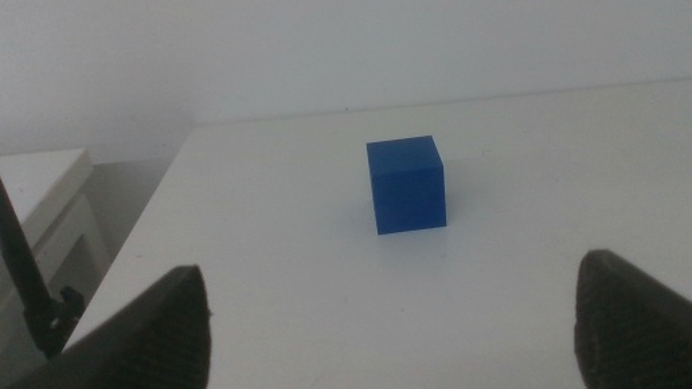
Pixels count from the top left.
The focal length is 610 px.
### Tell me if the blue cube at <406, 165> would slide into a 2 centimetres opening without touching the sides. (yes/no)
no

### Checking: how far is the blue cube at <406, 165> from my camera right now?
41.8 centimetres

